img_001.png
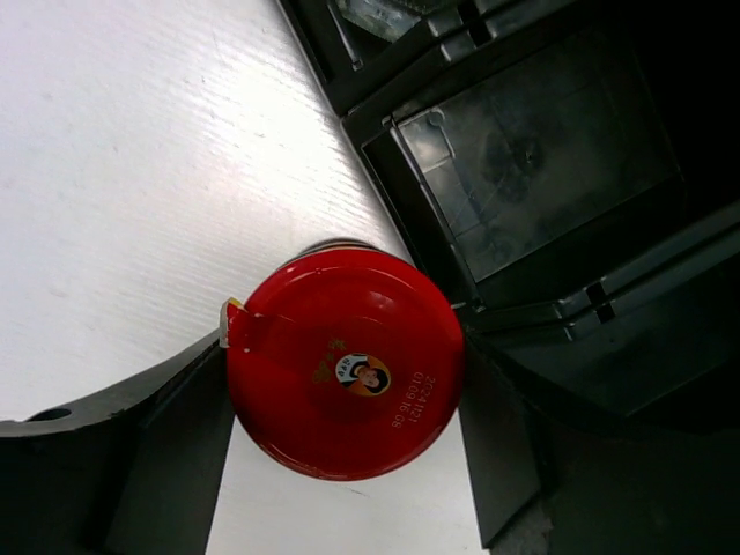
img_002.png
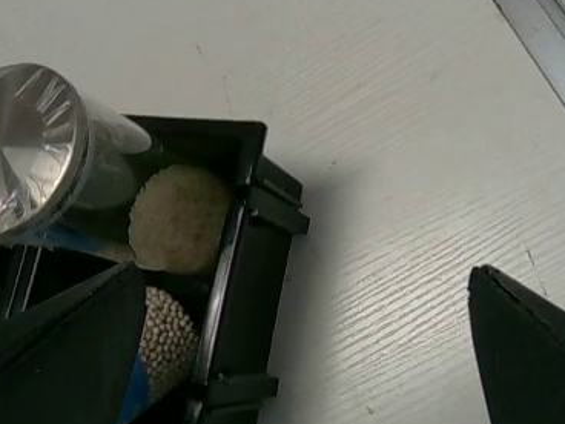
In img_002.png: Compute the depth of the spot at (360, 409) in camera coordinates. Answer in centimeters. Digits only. 30.8
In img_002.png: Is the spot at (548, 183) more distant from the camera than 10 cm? Yes.
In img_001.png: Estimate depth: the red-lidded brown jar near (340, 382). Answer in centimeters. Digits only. 11.8
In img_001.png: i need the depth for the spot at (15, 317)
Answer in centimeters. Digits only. 23.9
